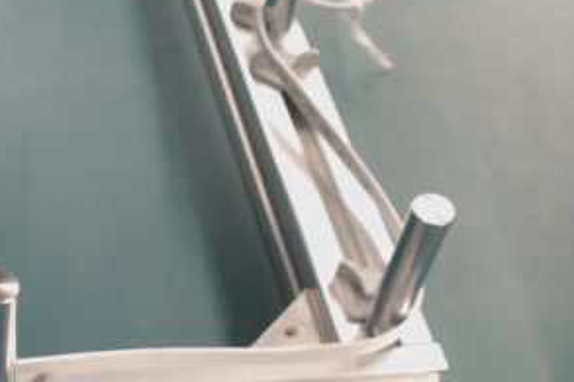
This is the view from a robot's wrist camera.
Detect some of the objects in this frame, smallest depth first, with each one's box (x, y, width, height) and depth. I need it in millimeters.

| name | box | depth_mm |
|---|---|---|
| silver metal peg | [366, 194, 90, 141] | 342 |
| white cable | [255, 8, 147, 233] | 459 |

